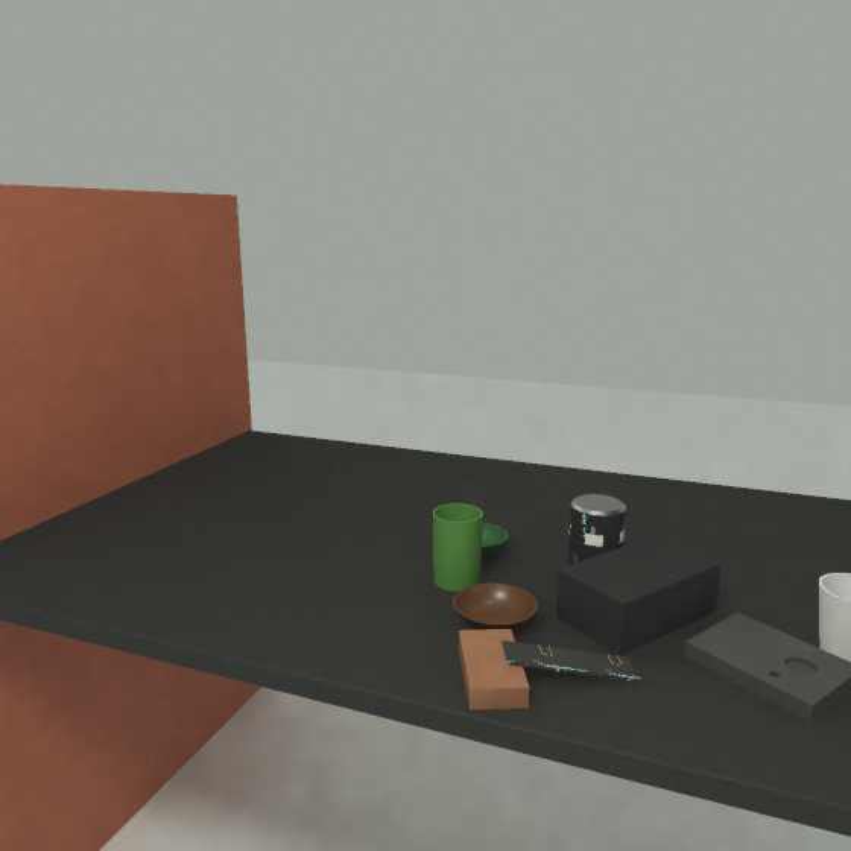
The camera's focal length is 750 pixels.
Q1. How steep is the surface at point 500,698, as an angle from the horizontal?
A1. 90 degrees

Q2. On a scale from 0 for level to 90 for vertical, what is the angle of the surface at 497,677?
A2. 0 degrees

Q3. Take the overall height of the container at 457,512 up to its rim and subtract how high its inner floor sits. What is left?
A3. 4in

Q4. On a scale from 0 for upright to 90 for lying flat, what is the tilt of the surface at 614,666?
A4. 80 degrees

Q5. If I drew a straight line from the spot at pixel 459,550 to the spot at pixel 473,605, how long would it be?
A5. 3in

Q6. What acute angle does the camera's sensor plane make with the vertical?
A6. 15 degrees

